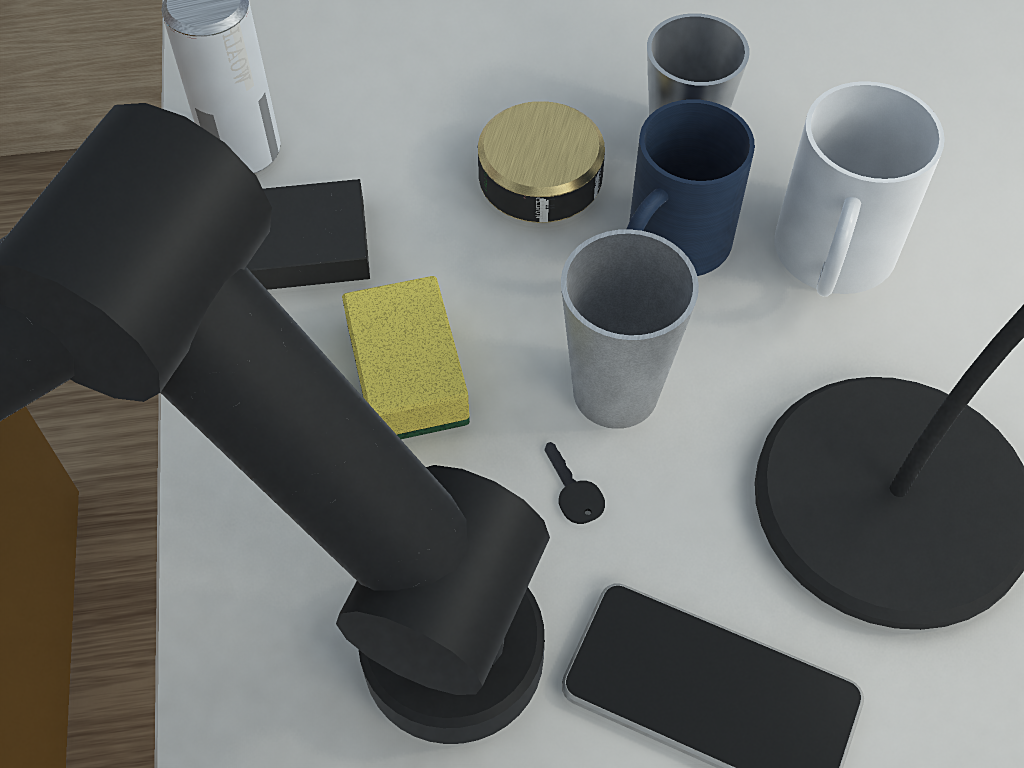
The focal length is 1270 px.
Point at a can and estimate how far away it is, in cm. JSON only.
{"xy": [541, 161], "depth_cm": 83.8}
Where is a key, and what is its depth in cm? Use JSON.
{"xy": [575, 492], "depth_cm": 74.3}
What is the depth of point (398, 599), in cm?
56.1
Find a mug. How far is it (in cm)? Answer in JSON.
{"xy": [694, 155], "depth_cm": 82.8}
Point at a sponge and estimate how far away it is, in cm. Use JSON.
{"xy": [407, 357], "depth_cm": 75.6}
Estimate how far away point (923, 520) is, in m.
0.72
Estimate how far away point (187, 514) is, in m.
0.74
